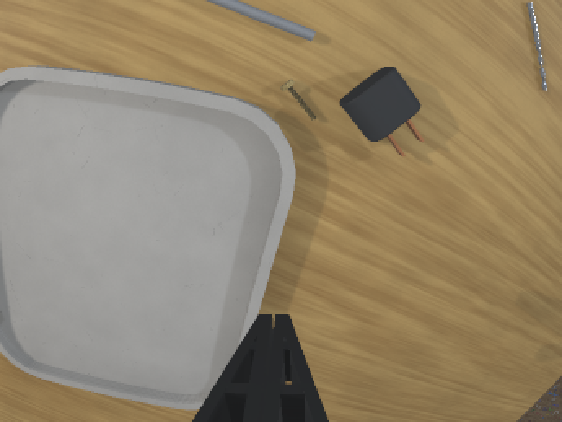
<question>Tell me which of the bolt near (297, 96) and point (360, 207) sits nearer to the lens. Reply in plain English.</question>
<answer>Pretty sure it's the bolt near (297, 96).</answer>
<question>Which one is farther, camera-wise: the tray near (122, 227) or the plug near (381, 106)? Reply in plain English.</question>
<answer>The farther one is the tray.</answer>
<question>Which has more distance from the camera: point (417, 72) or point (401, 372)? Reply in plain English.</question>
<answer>The more distant is point (401, 372).</answer>
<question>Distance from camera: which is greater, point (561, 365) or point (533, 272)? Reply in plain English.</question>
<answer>The more distant is point (561, 365).</answer>
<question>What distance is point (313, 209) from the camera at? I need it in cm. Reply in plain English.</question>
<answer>It's 20.9 centimeters away.</answer>
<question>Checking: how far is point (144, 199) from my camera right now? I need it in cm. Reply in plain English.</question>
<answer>Point (144, 199) sits about 19.6 centimeters away.</answer>
